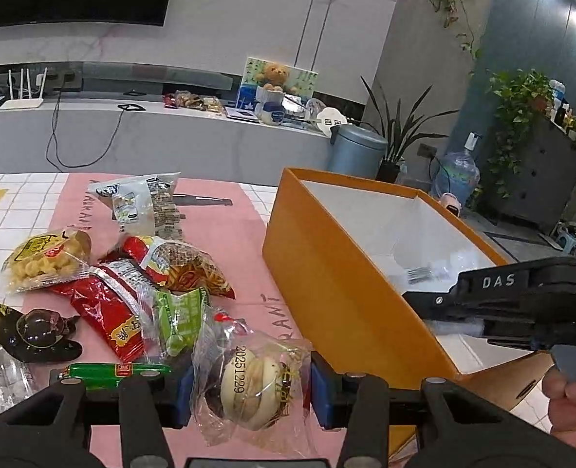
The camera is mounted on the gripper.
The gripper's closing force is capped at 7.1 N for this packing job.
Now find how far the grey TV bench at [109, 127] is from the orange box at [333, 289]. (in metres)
~1.39 m
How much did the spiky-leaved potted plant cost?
I can't tell the plant's price from the photo.
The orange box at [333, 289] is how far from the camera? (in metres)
~0.29 m
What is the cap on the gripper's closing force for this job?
The closing force is capped at 7.1 N.
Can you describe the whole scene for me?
Several packaged snacks and other small items are spread on a pink surface next to a large open box with a white inside. Black robot grippers are at the bottom and right, and the one at the bottom is by a clear-wrapped food item. Behind them are a long grey cabinet with a screen above it, a bin and some green plants.
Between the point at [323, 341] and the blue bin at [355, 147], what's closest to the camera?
The point at [323, 341]
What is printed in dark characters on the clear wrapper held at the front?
A string of numbers, like a date code.
